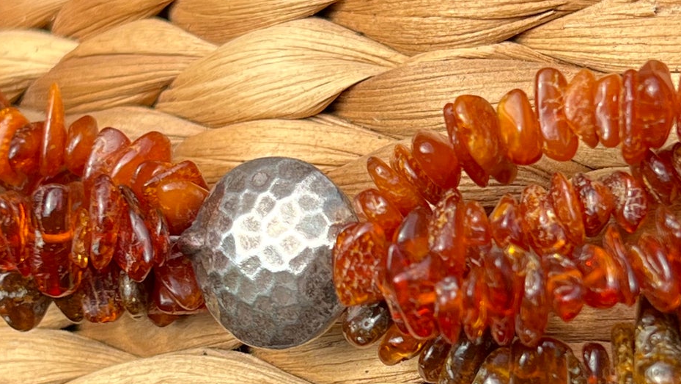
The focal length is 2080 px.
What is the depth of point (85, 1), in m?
0.279
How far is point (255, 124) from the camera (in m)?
0.258
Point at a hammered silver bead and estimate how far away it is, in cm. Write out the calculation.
Position in the image: (269, 250)
Edge pixels: (264, 348), (273, 157)
Apparent size = sqrt((273 - 264)^2 + (348 - 157)^2) = 191 px
Actual size: about 2.2 cm
Depth = focal length * actual size / apparent size = 2080 * 2.2 / 191 = 24.0 cm
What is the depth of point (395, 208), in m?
0.240
